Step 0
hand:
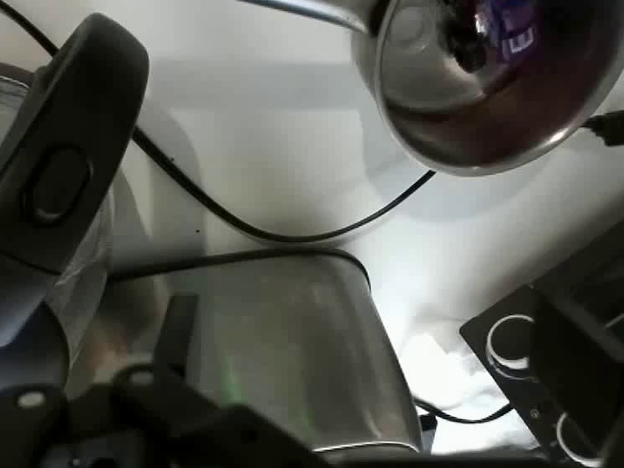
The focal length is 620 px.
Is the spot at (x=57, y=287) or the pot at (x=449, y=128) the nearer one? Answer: spot at (x=57, y=287)
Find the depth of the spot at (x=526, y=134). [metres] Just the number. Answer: 0.407
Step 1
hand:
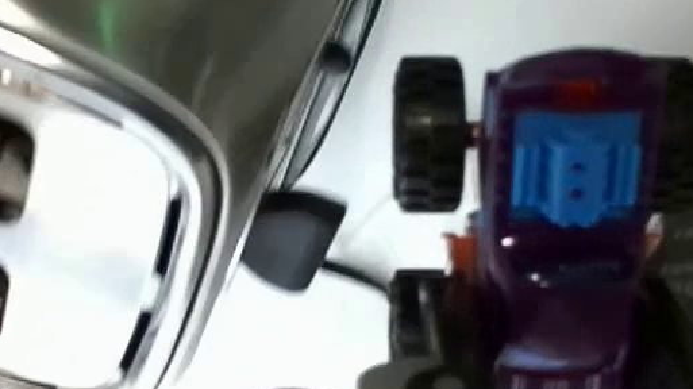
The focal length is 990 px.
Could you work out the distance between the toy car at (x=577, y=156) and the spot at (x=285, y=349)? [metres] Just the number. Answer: 0.411
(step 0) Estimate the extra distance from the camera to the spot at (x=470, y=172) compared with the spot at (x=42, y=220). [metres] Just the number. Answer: 0.149
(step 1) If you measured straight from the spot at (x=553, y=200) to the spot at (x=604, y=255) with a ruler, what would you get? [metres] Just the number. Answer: 0.012
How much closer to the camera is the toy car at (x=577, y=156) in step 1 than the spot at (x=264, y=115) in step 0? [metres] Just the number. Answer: 0.277
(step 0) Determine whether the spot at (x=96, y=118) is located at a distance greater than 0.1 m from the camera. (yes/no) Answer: yes
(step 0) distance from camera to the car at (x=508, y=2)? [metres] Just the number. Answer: 0.376
